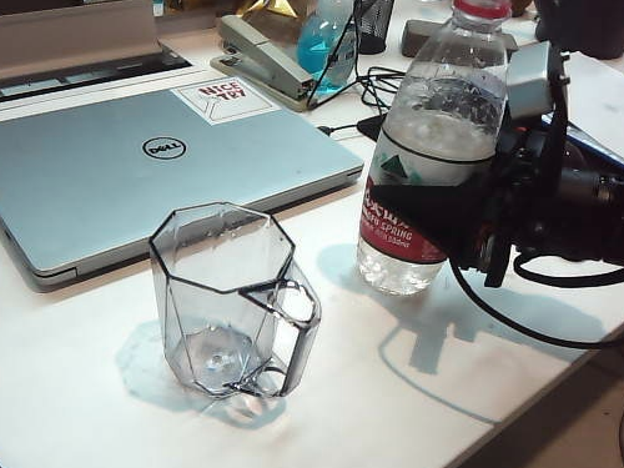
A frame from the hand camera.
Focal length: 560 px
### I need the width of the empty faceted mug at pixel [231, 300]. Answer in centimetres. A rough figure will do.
9 cm

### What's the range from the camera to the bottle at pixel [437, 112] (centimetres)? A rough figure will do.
34 cm

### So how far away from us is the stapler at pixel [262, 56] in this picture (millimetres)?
679 mm

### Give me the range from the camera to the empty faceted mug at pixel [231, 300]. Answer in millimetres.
293 mm

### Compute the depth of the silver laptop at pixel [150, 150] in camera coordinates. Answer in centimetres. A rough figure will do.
53 cm

